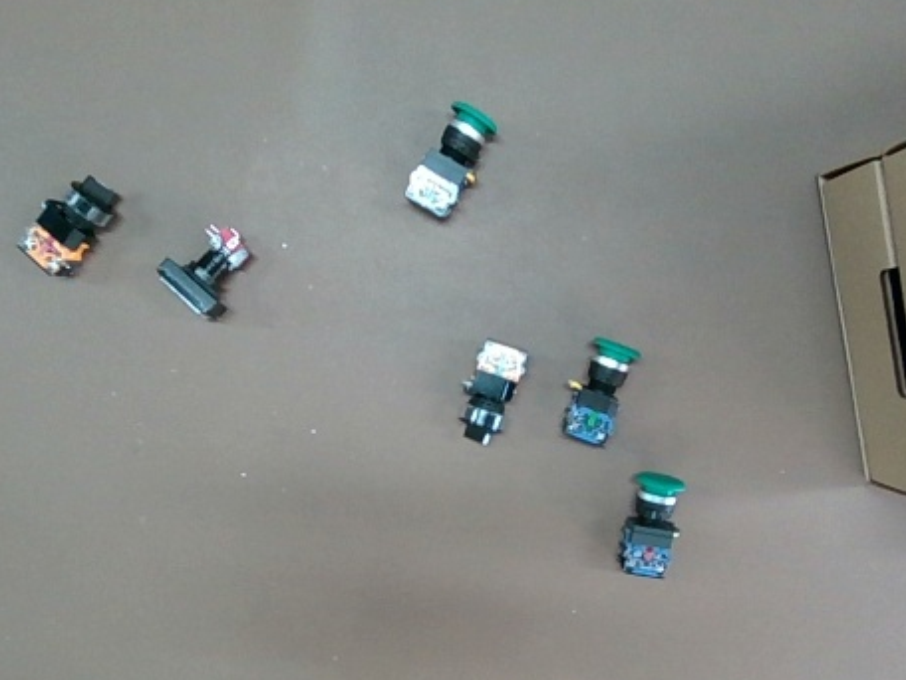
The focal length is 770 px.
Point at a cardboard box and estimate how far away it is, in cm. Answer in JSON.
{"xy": [881, 201], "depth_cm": 51.0}
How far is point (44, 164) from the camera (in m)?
0.588
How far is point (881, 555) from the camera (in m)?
0.619
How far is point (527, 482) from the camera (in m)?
0.617
